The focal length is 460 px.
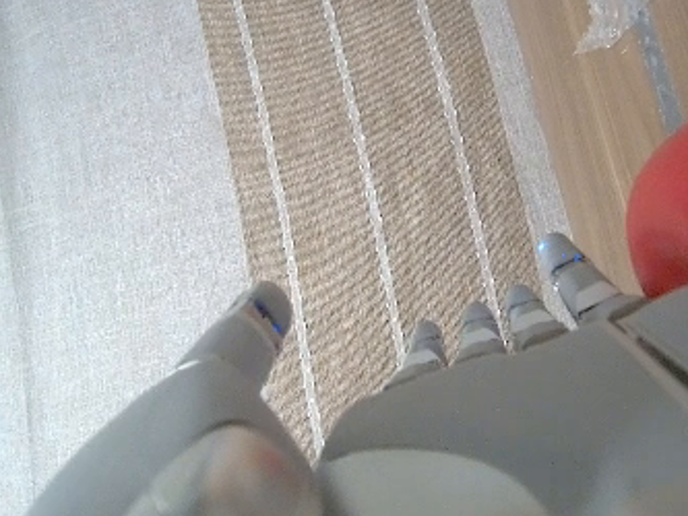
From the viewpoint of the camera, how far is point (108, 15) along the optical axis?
24.97 inches

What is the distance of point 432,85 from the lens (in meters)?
0.525

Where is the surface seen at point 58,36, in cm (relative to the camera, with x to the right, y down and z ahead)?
(-38.3, -27.8, 65.0)

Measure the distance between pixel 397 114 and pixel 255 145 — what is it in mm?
179

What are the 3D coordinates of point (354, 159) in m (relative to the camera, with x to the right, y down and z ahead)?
(0.014, -0.108, 0.543)

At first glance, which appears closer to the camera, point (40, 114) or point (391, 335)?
point (391, 335)

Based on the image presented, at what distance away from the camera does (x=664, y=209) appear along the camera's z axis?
121mm

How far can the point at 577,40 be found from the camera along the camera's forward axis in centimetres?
28.4

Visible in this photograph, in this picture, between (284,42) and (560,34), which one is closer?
(560,34)

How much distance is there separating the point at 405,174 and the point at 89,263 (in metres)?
0.415

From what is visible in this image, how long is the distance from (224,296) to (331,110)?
24.3cm

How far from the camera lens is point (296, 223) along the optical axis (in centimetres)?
55.4

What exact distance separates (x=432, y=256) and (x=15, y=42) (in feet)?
2.077

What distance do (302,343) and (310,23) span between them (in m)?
0.359

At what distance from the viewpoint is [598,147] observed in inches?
11.66

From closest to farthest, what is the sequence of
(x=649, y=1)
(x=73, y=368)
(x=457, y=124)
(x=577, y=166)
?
(x=649, y=1) < (x=577, y=166) < (x=457, y=124) < (x=73, y=368)

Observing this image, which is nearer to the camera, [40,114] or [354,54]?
[354,54]

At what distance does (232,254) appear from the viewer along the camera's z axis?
1.872 ft

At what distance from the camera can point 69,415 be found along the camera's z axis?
60.8cm

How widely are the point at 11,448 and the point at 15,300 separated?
17.1cm

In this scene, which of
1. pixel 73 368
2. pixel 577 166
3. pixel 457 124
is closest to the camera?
pixel 577 166

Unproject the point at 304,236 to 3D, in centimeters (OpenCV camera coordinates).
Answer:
(-4.4, -2.4, 55.1)

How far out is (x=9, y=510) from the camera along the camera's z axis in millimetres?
618
